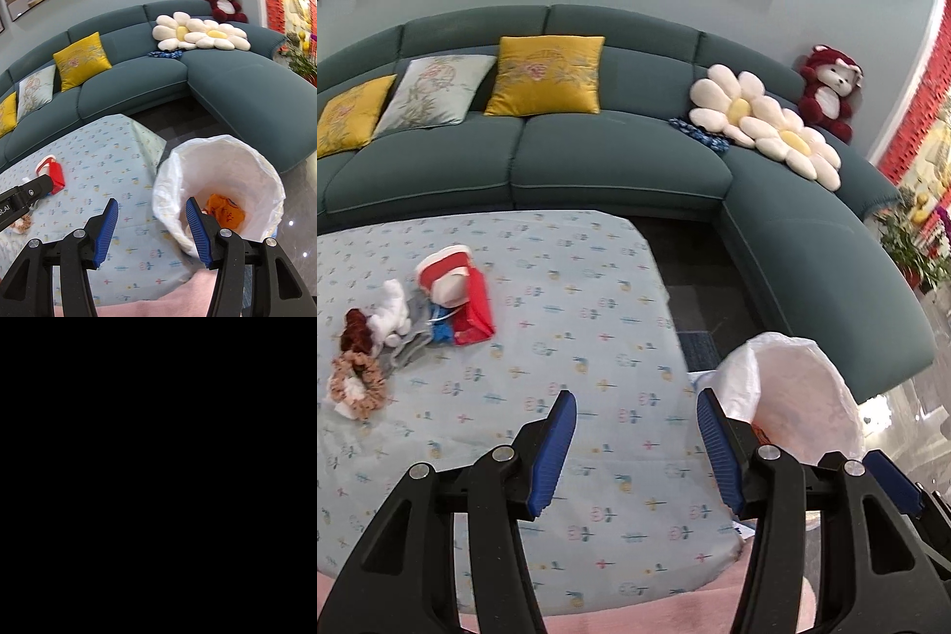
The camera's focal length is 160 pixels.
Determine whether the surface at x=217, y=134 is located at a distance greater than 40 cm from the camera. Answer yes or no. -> Yes
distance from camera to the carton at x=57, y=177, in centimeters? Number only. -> 37.4
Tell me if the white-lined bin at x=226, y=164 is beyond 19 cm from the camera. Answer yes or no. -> Yes
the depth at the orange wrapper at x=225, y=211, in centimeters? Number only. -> 42.0
